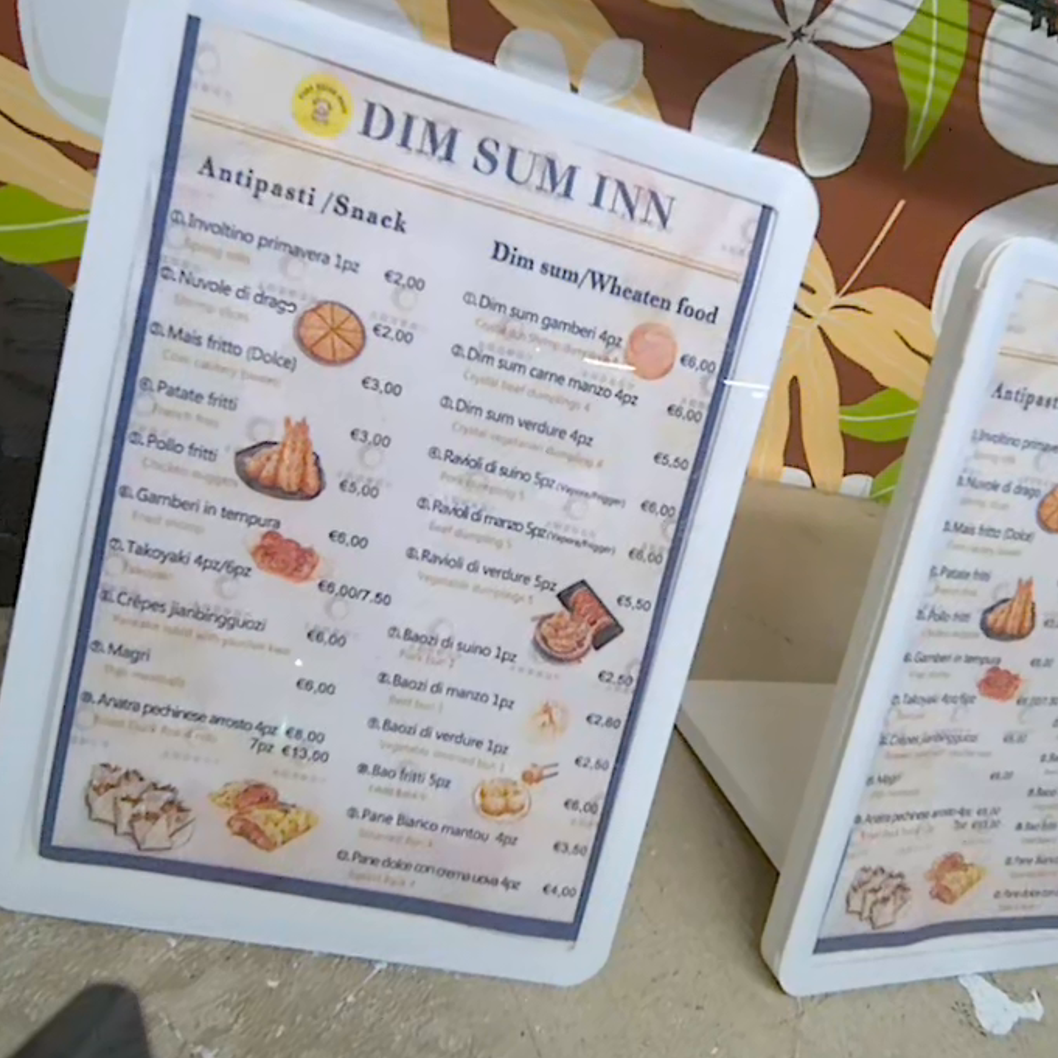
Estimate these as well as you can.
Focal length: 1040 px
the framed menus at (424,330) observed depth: 10.1 inches
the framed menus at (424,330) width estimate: 6.6 inches
